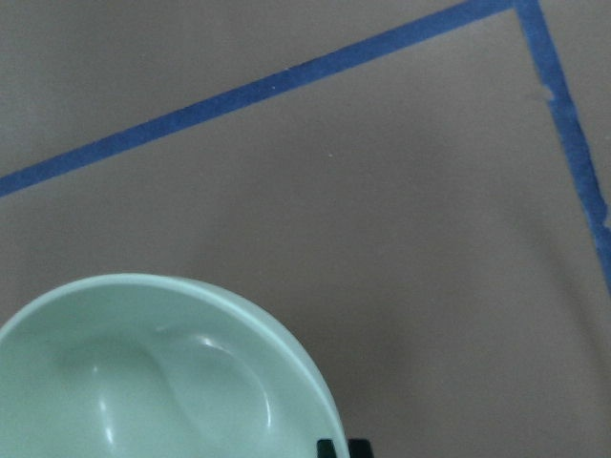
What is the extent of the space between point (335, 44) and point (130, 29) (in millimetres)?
104

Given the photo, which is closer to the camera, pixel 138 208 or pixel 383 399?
pixel 383 399

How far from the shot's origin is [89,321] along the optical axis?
0.184m

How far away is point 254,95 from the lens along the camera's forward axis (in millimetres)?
208

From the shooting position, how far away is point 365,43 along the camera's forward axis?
198 millimetres

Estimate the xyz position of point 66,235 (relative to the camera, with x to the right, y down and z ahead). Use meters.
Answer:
(-0.124, 0.004, 0.227)

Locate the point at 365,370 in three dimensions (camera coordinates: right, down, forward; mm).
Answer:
(27, 65, 200)

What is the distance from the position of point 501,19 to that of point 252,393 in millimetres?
196

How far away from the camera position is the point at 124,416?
0.652 ft

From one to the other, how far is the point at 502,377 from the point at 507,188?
0.267 ft

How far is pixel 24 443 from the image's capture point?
181 millimetres

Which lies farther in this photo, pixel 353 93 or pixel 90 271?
pixel 90 271

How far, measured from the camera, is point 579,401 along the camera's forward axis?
0.184 m

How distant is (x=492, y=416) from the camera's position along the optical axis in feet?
0.625

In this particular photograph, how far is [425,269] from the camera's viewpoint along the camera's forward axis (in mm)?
195

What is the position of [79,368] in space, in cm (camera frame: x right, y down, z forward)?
(-9.9, 6.1, 19.1)

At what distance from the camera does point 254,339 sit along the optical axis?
7.52 inches

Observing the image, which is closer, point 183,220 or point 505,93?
point 505,93

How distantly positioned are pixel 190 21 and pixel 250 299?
13.7cm

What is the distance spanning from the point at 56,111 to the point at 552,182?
0.239 meters

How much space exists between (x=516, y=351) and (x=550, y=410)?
28 mm
